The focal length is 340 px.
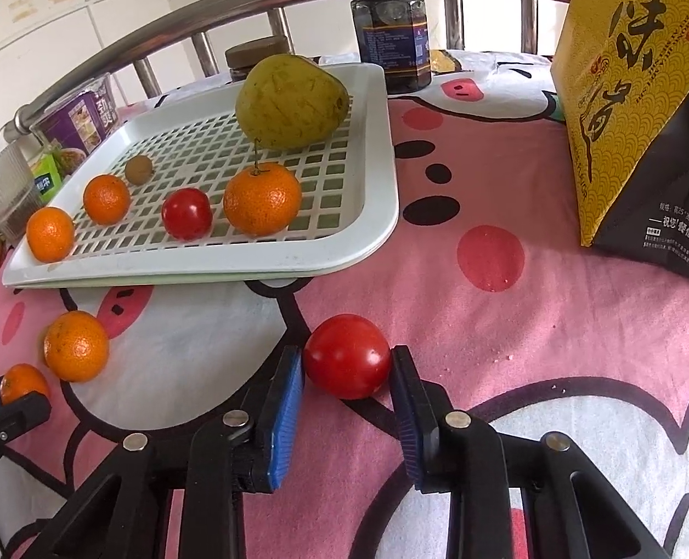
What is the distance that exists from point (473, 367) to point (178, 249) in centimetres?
13.2

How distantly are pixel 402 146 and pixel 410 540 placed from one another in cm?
22.8

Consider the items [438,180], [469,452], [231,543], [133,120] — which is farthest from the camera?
[133,120]

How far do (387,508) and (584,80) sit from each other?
0.808 ft

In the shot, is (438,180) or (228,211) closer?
(228,211)

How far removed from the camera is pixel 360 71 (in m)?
0.264

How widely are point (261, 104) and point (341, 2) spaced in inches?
55.77

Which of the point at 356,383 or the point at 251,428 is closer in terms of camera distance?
the point at 251,428

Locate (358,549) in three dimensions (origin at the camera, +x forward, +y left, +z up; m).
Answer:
(0.087, -0.005, -0.091)

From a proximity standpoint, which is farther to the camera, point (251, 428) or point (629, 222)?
point (629, 222)

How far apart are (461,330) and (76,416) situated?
0.200 meters

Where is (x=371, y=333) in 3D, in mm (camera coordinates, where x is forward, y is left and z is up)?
(113, -9, -18)

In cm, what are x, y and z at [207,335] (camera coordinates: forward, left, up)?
(15.1, 6.5, -2.7)

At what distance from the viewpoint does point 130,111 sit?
42.7 cm

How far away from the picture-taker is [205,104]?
0.971ft

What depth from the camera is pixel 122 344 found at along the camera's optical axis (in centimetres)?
15.4

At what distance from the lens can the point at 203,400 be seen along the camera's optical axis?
0.426 feet

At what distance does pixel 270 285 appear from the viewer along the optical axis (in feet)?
0.538

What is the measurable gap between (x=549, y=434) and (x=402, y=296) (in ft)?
0.294

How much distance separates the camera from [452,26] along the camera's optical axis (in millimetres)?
392

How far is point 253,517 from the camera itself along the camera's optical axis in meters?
0.097

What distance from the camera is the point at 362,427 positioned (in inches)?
4.52

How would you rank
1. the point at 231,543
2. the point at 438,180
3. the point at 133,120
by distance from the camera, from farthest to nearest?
the point at 133,120
the point at 438,180
the point at 231,543
